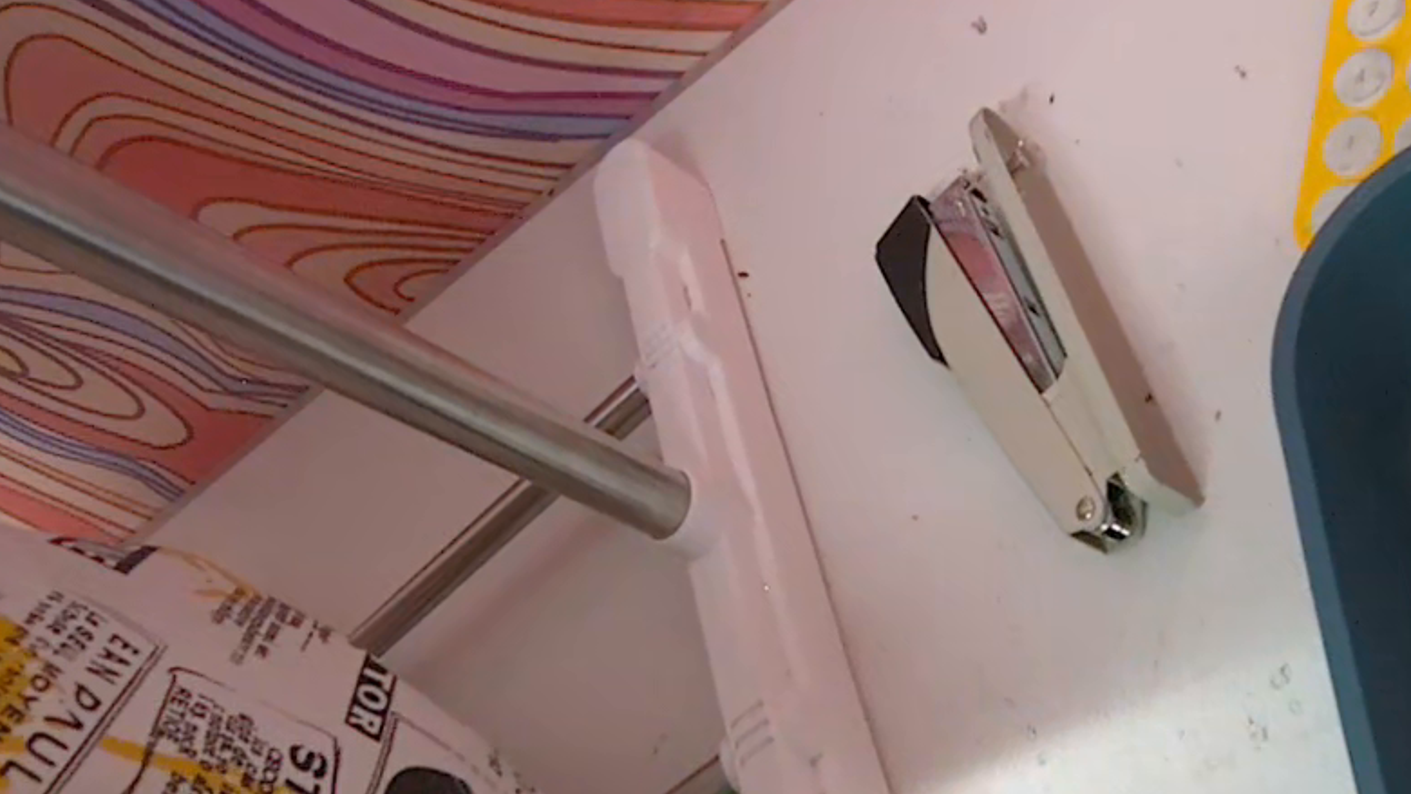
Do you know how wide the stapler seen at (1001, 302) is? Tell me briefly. The stapler seen at (1001, 302): about 54 millimeters.
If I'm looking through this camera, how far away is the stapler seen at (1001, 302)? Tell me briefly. The depth is 395 millimeters.
